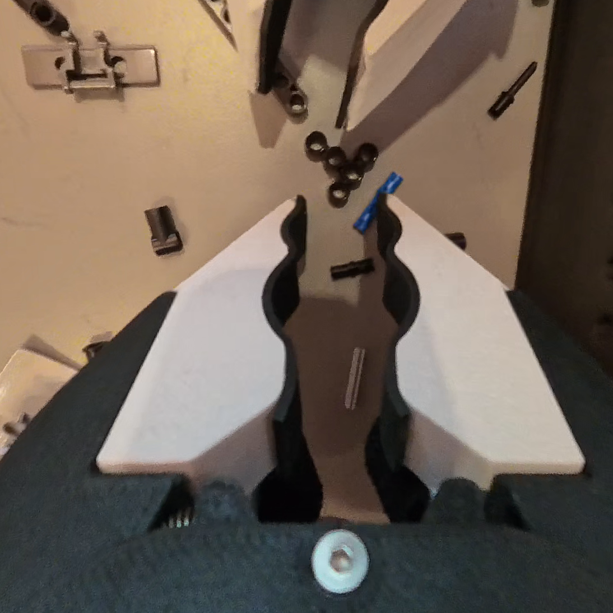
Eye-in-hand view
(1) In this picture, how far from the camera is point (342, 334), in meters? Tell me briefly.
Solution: In this image, the depth of point (342, 334) is roughly 0.172 m.
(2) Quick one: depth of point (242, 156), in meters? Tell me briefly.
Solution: Relative to the camera, point (242, 156) sits at a depth of 0.152 m.
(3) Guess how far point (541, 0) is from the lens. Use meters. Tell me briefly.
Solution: Measured from the camera, point (541, 0) is 0.143 m away.
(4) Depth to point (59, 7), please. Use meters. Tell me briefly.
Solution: Measured from the camera, point (59, 7) is 0.135 m away.
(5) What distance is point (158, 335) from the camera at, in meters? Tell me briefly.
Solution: Relative to the camera, point (158, 335) sits at a depth of 0.088 m.
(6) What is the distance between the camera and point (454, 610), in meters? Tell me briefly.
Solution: Point (454, 610) has a depth from the camera of 0.049 m.
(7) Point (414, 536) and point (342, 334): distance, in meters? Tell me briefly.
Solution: Measured point to point, point (414, 536) and point (342, 334) are 0.119 m apart.
